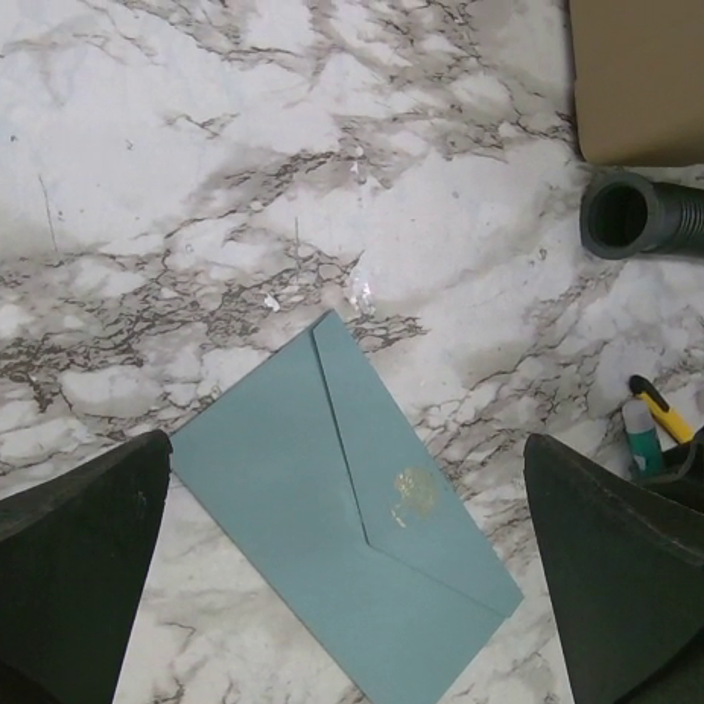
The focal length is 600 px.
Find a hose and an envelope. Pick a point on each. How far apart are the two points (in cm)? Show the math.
Hose: at (633, 216), depth: about 37.7 cm
Envelope: at (309, 464), depth: about 30.5 cm
Gap in the image plane: about 24.6 cm
Depth gap = 37.7 - 30.5 = 7.2 cm
Distance = sqrt(gap in the image plane^2 + depth gap^2) = sqrt(24.6^2 + 7.2^2) = 25.6 cm
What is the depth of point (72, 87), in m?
0.248
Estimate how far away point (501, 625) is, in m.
0.371
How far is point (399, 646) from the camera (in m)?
0.333
